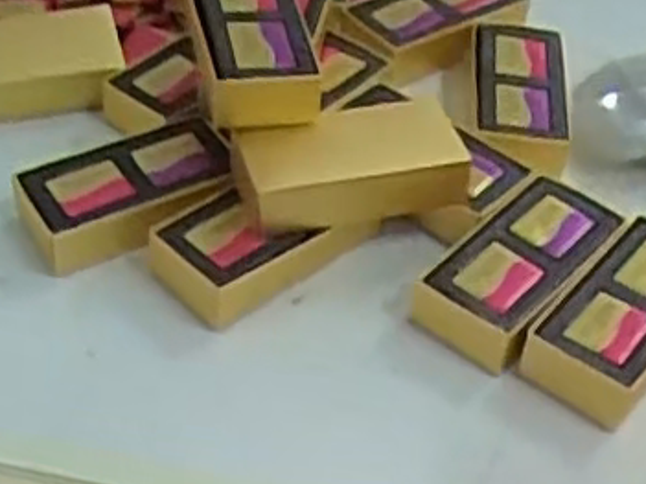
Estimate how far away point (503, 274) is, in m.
0.59
